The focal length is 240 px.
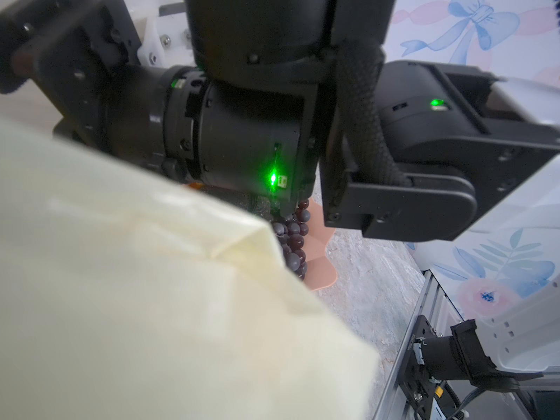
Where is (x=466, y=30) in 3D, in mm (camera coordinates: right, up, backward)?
(410, 374, -591)

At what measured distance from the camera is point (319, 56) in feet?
0.27

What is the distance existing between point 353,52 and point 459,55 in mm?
710

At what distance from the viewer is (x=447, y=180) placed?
9.3cm

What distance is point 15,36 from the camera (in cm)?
8.7

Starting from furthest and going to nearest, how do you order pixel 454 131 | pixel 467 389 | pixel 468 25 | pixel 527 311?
pixel 468 25, pixel 467 389, pixel 527 311, pixel 454 131

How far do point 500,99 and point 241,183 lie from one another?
0.12 metres

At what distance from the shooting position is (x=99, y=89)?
10.6 cm

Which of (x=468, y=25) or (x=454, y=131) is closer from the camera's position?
(x=454, y=131)

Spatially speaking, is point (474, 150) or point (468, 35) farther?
point (468, 35)

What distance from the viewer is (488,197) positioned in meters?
0.11

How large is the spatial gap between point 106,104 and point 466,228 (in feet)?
0.57

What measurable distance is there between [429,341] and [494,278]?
32.1 centimetres

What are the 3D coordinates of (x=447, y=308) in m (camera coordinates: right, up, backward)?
(0.438, -0.247, -0.676)

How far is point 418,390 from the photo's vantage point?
423 mm

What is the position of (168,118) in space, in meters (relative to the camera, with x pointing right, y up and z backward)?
(-0.051, 0.039, -0.102)

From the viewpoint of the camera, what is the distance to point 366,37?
0.261 feet

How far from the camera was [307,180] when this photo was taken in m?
0.12

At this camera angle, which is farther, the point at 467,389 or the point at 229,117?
the point at 467,389

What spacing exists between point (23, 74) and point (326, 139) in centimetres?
12.4

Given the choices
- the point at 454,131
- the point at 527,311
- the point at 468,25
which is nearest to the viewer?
the point at 454,131

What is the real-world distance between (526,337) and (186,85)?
0.45 metres

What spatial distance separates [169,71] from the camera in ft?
0.35
